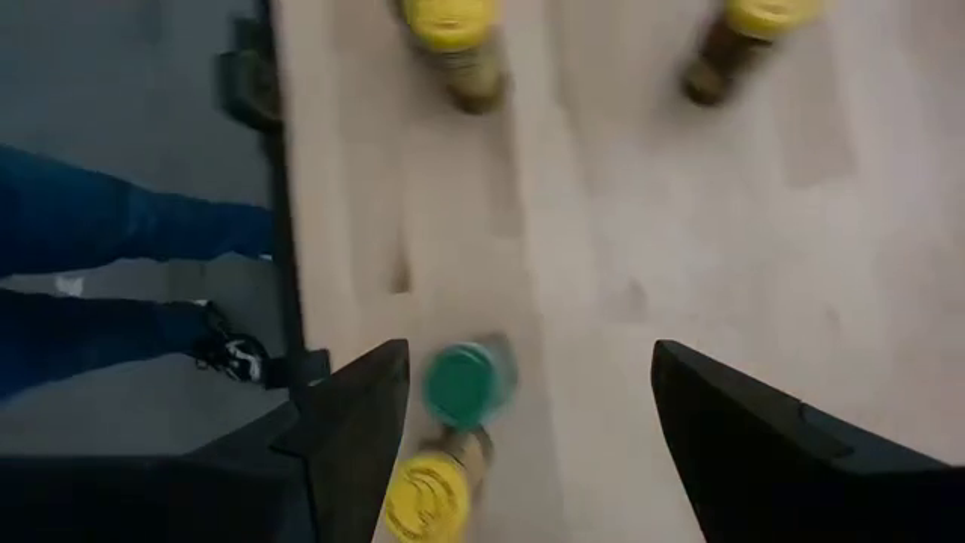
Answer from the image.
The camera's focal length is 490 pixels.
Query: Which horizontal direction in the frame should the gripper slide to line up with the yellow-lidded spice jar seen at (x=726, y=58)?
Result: Right.
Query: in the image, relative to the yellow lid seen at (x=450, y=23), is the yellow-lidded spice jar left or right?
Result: Right.
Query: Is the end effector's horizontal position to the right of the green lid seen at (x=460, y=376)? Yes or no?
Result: Yes.
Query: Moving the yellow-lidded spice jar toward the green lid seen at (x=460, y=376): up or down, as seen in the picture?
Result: Down.
